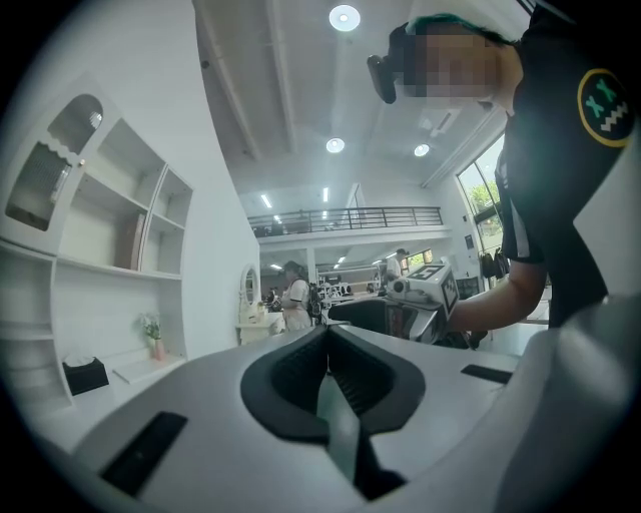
- distance camera to the surface at (255, 155) (cm): 475
- the surface at (248, 190) compared to the surface at (250, 339), nearer: surface at (250, 339)
- the surface at (440, 184) camera depth (cm): 555
- front-most of the surface at (262, 320), the surface at (331, 265): surface at (262, 320)
- depth to the surface at (285, 143) (cm): 454
- distance from the surface at (285, 143) to the surface at (262, 320) (cm): 546
